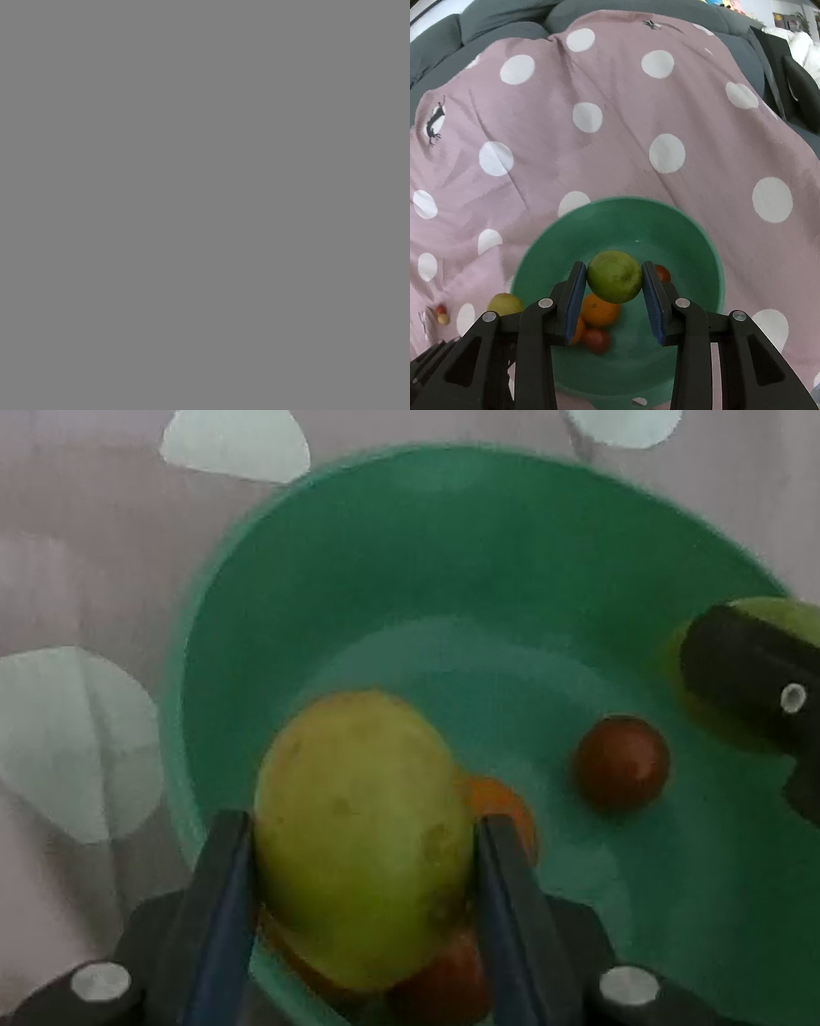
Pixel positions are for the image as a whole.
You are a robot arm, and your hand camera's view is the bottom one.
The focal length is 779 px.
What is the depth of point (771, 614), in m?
0.14
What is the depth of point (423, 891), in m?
0.10
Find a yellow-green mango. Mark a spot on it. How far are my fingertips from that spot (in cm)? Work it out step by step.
Where the fingertips would meet: pixel (370, 845), depth ≈ 13.1 cm
Yellow-green mango: pixel (360, 828), depth ≈ 10.5 cm
Ahead = object depth - fingertip depth = 10.5 - 13.1 = -2.6 cm
Right of the fingertips ≈ -0.1 cm
Down from the fingertips ≈ -0.9 cm
Total distance = sqrt(ahead^2 + right^2 + down^2) = sqrt((-2.6)^2 + (-0.1)^2 + (-0.9)^2) = 2.8 cm
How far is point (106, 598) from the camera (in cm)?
25.0
